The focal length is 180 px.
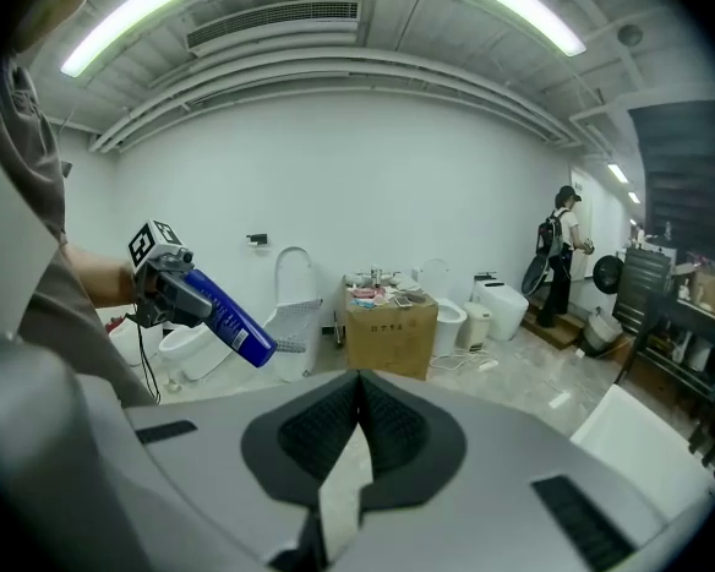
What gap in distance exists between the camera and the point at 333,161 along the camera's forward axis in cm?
149.2

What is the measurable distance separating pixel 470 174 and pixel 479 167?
162 millimetres

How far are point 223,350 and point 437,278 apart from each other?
2197mm

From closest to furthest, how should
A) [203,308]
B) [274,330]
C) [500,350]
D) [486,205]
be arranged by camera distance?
[203,308], [274,330], [500,350], [486,205]

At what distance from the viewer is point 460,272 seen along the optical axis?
6.468ft

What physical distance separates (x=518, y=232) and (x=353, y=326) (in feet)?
8.00

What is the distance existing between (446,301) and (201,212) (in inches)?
103.20

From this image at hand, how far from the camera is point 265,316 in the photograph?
189.2 centimetres

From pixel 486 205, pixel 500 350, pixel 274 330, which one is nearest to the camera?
pixel 274 330

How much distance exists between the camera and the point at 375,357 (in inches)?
45.58

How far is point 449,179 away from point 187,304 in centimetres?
216.6

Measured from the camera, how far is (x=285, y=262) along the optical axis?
5.141ft

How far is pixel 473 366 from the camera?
4.544 ft

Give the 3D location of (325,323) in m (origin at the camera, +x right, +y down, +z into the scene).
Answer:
(-0.354, 0.416, 1.989)

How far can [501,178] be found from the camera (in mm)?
1657

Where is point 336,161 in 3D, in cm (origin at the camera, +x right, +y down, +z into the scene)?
(-19.7, -114.3, 149.4)

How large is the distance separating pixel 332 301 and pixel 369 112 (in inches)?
76.23

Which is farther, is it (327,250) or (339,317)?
(339,317)

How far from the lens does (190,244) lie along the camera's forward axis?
61.21 inches

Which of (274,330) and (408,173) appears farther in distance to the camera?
(408,173)

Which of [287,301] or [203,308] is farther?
[287,301]

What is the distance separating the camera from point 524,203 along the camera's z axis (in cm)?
178.3

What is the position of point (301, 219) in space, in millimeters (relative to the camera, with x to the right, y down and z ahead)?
(-521, -617, 1632)
